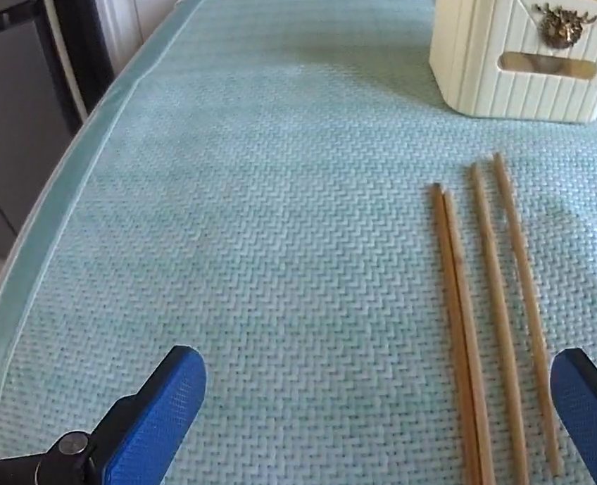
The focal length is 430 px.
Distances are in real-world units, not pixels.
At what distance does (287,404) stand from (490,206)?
0.185 meters

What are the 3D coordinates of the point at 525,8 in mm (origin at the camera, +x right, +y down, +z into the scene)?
(164, -178, 260)

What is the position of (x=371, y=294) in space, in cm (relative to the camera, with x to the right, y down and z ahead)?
(4.0, 2.9, 23.8)

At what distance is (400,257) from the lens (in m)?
0.253

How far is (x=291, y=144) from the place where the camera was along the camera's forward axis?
0.336m

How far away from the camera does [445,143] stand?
32.4cm

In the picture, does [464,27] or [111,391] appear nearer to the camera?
[111,391]

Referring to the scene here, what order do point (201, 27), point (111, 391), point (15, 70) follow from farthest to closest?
1. point (15, 70)
2. point (201, 27)
3. point (111, 391)

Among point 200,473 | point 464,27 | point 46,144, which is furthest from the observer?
point 46,144

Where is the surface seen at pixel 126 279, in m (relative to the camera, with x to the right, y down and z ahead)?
(-0.110, 0.024, 0.261)

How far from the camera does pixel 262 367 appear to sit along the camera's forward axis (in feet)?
0.705

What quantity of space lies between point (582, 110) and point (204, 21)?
0.491 m

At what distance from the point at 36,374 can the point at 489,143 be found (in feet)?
1.190

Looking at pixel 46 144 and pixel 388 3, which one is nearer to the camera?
pixel 388 3

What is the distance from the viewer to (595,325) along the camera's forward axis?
0.662 feet

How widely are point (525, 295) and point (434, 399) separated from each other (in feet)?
0.272

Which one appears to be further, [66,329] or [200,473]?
[66,329]

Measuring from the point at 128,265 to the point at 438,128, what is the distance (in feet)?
0.851

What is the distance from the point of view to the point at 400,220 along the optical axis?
27.2cm

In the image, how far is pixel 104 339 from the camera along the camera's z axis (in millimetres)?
233

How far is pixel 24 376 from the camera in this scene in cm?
21.6

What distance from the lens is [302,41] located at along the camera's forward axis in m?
0.467

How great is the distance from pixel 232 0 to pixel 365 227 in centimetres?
51.7
